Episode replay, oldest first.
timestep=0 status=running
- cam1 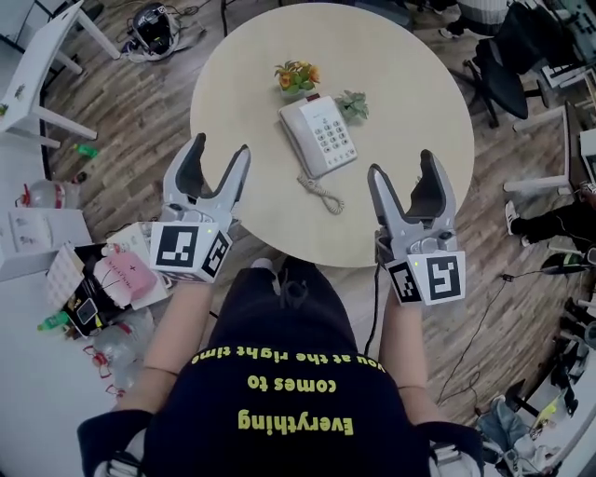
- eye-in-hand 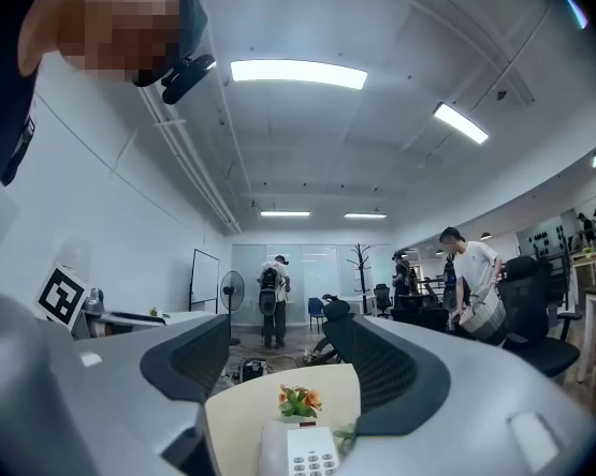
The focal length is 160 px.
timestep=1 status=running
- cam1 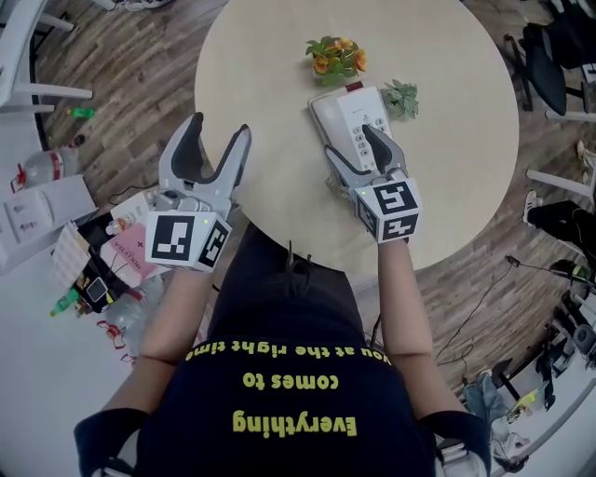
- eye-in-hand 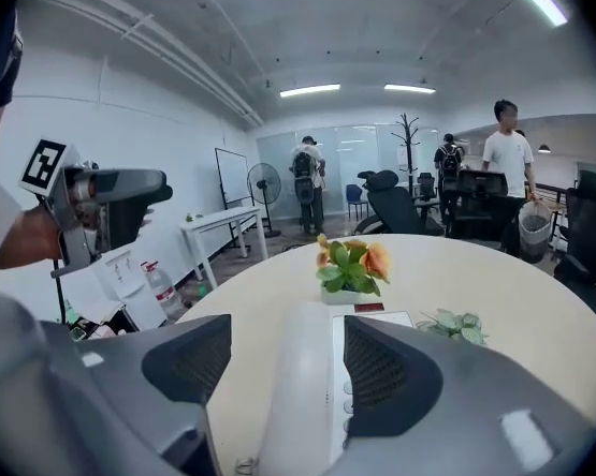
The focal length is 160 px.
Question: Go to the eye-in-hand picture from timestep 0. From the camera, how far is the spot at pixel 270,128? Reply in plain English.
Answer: The spot at pixel 270,128 sits 256 centimeters from the camera.

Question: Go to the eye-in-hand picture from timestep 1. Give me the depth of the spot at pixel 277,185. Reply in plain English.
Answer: Along the camera's viewing axis, the spot at pixel 277,185 is 309 centimeters out.

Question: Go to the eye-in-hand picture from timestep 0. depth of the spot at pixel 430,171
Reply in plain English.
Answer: The estimated depth of the spot at pixel 430,171 from the camera is 351 centimeters.

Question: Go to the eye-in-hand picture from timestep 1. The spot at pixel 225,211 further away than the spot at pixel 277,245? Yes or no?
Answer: no

